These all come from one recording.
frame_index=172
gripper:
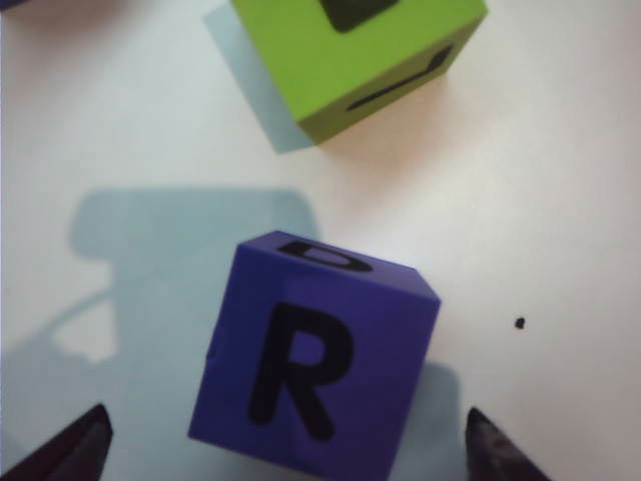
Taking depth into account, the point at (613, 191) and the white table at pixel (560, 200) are 1.7 cm apart.
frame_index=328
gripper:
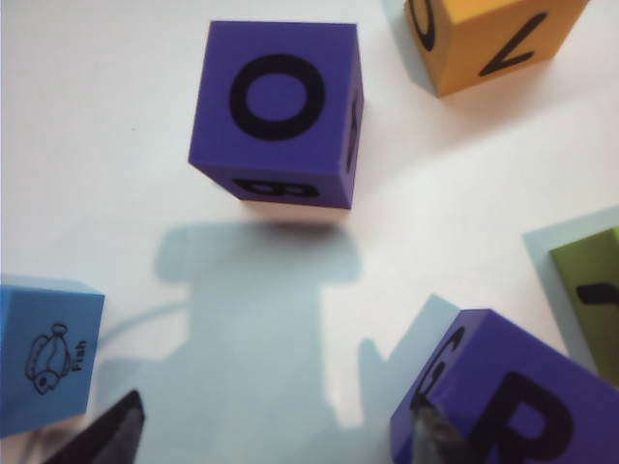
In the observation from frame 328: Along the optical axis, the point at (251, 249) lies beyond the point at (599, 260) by 5.5 cm.
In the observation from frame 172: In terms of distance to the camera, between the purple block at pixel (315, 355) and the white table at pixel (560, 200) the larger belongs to the white table.
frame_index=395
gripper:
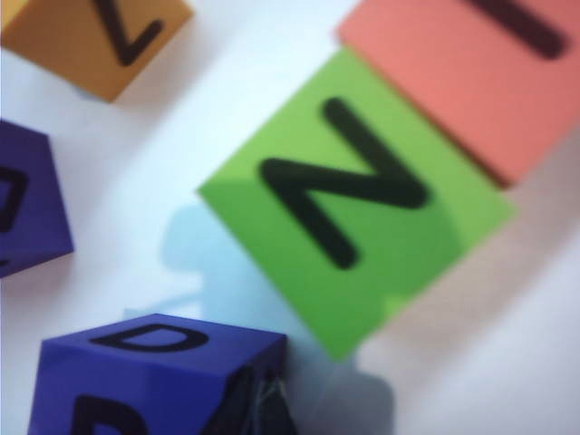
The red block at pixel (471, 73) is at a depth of 8.3 cm.
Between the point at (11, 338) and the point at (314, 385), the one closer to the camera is the point at (314, 385).
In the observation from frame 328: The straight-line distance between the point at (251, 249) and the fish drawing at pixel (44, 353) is 8.5 cm.
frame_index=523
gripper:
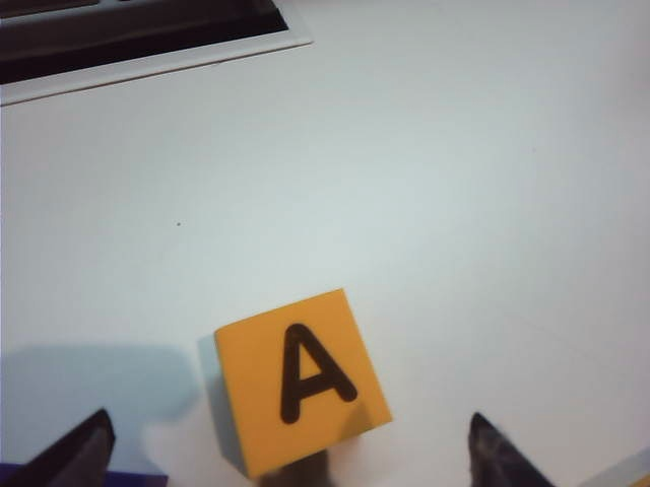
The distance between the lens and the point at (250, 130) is 25.8 cm.
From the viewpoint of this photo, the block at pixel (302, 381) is 15.5 cm away.
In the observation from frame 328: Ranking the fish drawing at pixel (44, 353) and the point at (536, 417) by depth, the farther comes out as the fish drawing at pixel (44, 353).
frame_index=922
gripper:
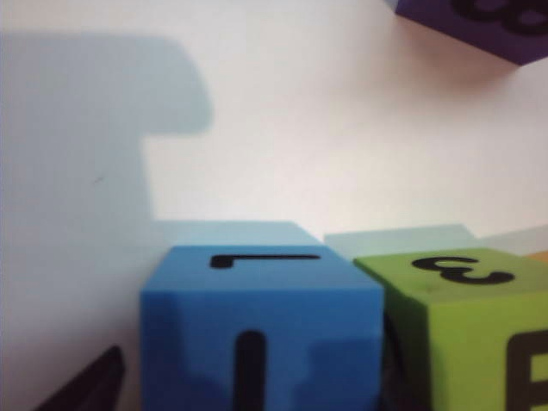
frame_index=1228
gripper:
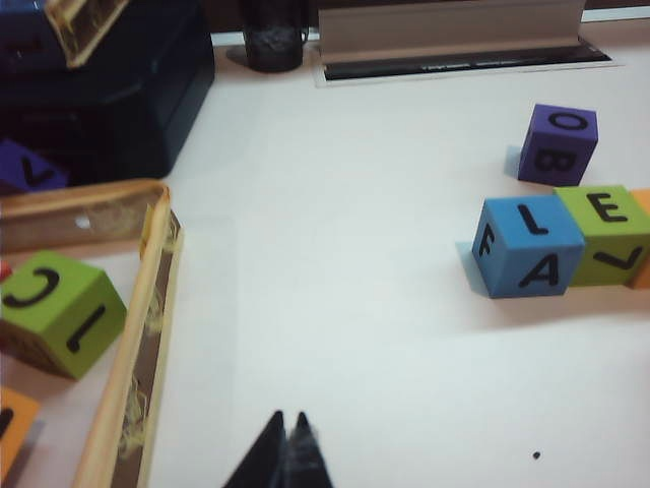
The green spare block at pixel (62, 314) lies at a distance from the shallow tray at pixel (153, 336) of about 5.2 cm.
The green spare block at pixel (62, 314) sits 25.6 cm from the camera.
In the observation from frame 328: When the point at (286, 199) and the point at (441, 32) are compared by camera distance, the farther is the point at (286, 199).
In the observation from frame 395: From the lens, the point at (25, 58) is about 12.5 cm away.
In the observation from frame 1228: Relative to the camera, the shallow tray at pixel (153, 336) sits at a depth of 28.5 cm.
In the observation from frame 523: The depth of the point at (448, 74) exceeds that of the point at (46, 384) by 11.5 cm.
